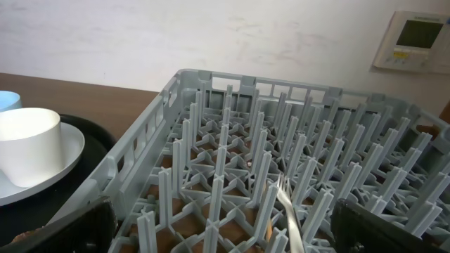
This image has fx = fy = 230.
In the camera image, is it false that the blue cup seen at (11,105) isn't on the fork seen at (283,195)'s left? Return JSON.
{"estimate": "yes"}
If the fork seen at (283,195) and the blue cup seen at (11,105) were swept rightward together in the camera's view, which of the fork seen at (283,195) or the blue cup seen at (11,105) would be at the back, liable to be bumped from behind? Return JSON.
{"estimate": "the blue cup"}
